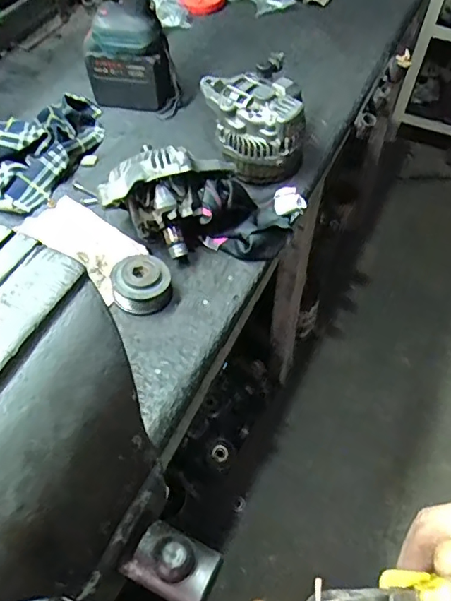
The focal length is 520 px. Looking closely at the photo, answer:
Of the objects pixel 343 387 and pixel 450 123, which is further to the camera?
pixel 450 123

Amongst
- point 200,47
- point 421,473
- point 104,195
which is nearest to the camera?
point 104,195

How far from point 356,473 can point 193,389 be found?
0.91 m

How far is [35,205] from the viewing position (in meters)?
0.69

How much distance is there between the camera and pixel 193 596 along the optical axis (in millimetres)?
333

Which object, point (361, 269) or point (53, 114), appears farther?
point (361, 269)

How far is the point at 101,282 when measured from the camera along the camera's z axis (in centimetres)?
62.5

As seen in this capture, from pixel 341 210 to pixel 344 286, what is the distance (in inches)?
14.04

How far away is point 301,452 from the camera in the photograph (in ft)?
4.40

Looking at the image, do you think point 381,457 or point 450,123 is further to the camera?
point 450,123

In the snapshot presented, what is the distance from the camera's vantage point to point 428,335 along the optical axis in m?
1.64

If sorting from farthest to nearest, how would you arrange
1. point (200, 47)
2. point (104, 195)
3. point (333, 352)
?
point (333, 352), point (200, 47), point (104, 195)

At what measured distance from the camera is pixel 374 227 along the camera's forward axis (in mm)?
1846

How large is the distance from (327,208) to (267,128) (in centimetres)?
79.3

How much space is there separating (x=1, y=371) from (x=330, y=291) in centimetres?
150.4

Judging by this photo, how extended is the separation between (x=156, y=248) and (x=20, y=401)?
419 mm

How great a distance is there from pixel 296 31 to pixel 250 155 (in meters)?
0.41

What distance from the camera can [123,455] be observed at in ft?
0.97

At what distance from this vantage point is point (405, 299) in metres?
1.73

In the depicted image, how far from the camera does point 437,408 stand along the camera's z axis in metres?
1.39

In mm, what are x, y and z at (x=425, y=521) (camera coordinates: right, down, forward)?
(102, 113, 264)

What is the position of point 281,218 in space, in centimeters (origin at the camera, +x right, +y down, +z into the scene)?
(7.2, -10.6, 66.9)

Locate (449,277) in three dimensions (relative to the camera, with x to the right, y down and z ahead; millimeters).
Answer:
(777, -78, 1809)
